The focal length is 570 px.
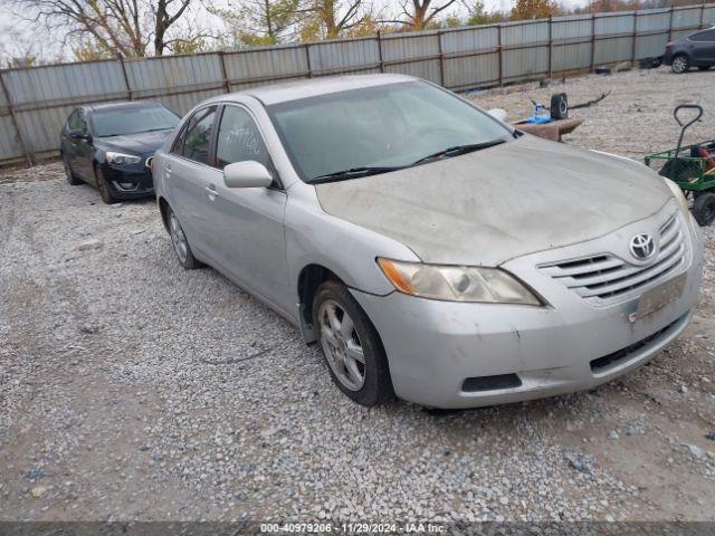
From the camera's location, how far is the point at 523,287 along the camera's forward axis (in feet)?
7.63

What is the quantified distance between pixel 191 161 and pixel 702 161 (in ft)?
14.4

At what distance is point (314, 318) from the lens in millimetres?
3197

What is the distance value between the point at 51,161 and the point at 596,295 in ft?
54.5

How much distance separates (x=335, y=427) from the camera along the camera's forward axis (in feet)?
9.59

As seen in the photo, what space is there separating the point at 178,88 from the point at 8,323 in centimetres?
1365

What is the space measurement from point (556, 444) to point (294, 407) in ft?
4.49

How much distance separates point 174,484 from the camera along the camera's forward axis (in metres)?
2.66

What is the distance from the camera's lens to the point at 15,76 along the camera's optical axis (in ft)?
49.1

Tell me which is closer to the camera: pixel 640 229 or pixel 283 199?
pixel 640 229

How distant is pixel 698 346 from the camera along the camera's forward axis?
10.6 ft

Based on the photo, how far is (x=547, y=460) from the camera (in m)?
2.52

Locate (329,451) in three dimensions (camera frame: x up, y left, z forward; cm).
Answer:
(-88, 14, 275)

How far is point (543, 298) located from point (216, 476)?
5.54 ft

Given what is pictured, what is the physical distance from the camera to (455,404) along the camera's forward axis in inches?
97.9

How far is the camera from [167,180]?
17.1 feet

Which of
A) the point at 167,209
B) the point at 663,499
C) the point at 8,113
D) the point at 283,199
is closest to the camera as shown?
the point at 663,499

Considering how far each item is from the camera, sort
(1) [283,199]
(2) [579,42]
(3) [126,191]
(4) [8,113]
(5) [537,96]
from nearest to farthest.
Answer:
(1) [283,199] < (3) [126,191] < (4) [8,113] < (5) [537,96] < (2) [579,42]

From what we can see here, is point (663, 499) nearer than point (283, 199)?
Yes

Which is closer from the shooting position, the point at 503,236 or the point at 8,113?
the point at 503,236

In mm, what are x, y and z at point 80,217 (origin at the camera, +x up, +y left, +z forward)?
(774, 4211, 8719)

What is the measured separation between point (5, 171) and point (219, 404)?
14.8 metres

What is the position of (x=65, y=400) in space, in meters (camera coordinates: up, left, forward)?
(-0.81, 1.78, 3.50)
